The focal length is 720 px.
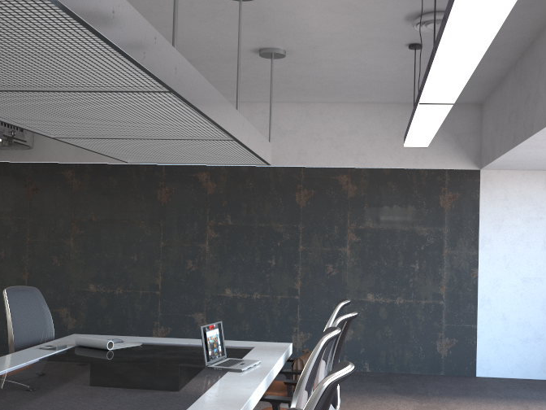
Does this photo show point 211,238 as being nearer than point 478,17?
No

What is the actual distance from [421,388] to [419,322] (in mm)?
1095

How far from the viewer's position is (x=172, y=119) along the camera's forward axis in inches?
172

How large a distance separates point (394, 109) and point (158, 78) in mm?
6248

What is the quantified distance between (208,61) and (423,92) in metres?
3.60

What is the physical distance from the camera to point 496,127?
7.80 m

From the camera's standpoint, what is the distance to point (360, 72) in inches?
293

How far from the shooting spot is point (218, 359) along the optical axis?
4.91 metres

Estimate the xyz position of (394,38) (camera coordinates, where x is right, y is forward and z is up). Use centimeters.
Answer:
(104, 615, 142)

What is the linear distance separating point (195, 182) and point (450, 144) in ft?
10.7

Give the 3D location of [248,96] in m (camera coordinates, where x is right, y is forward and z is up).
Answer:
(-0.30, 8.87, 1.33)

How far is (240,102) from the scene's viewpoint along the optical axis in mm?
9251

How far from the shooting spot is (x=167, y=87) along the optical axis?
10.9ft

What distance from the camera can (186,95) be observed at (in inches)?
142

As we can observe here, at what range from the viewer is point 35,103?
3.96 m

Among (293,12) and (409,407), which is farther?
(409,407)

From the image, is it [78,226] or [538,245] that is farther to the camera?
[78,226]

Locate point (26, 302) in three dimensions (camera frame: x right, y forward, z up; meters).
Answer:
(-2.04, 6.01, -0.80)

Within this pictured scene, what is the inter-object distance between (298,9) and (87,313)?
553 centimetres

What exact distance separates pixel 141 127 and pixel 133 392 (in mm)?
1693

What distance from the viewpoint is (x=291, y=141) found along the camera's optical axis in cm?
917

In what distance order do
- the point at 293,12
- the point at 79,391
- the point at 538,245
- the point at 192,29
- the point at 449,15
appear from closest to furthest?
1. the point at 449,15
2. the point at 79,391
3. the point at 293,12
4. the point at 192,29
5. the point at 538,245

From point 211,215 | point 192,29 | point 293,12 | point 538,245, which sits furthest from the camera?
point 211,215
